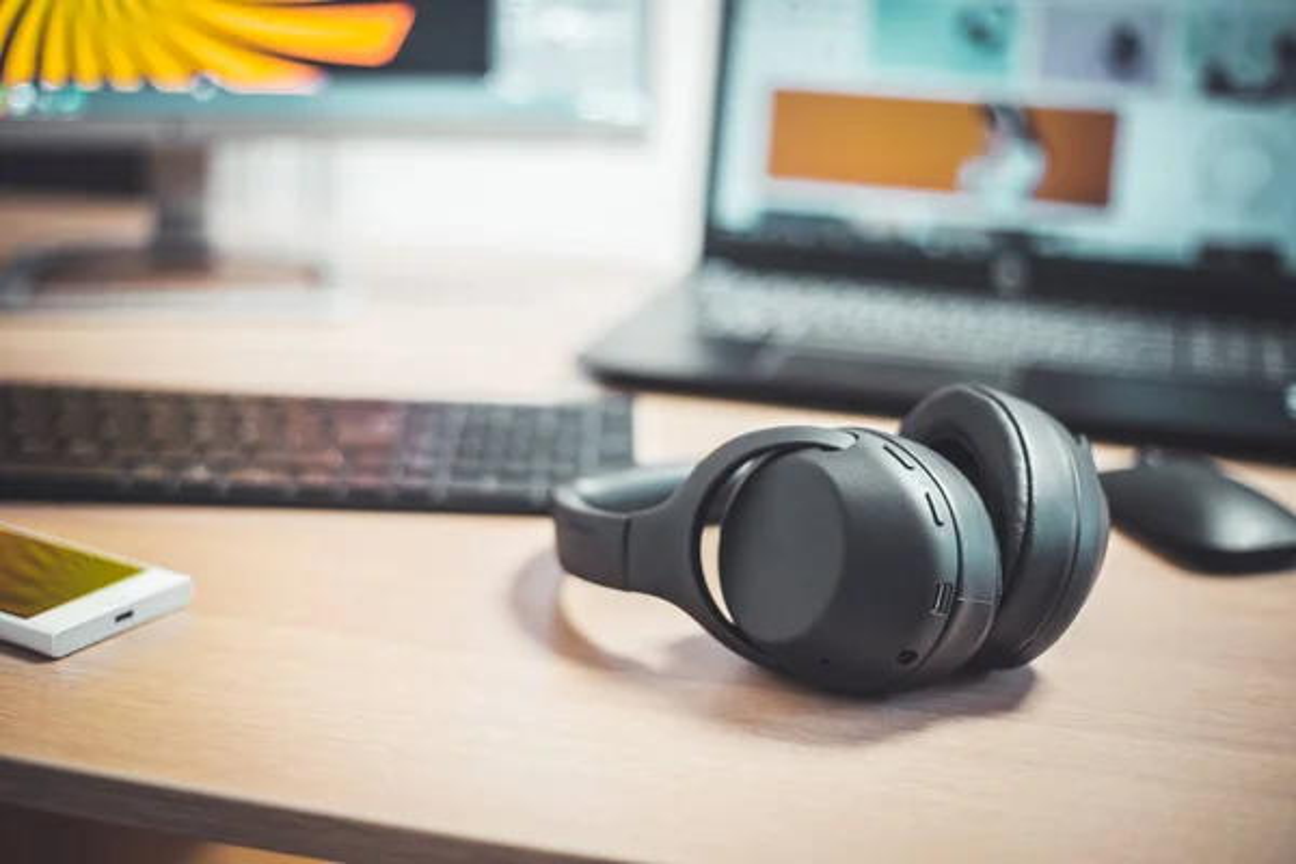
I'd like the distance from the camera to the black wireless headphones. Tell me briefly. Around 645 mm.
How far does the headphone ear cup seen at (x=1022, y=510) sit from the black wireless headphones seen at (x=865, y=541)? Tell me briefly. Approximately 54 mm.
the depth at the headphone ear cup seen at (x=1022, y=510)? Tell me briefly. Roughly 668 mm from the viewpoint.
